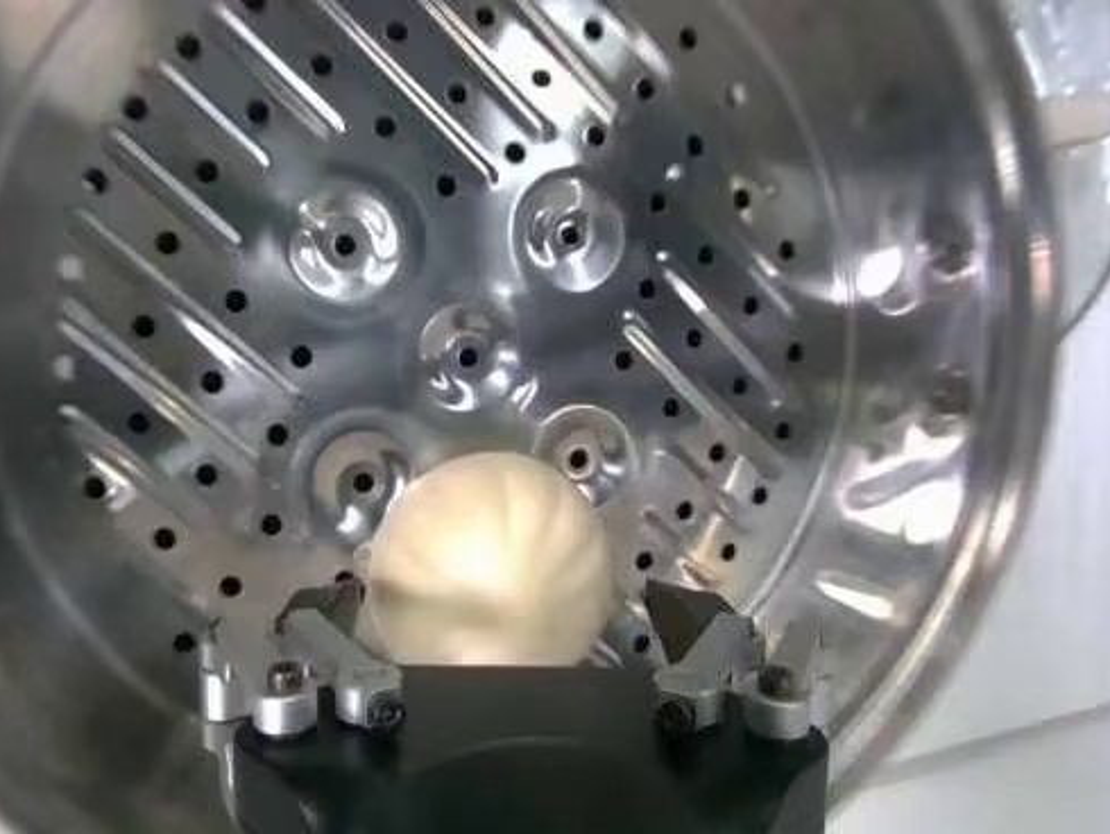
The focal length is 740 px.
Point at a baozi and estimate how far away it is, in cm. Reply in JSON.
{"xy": [485, 563], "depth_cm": 22.9}
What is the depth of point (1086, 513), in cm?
49.3
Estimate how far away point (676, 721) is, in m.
0.146
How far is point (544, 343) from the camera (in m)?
0.241
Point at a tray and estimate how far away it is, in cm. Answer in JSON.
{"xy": [420, 295], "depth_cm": 23.0}
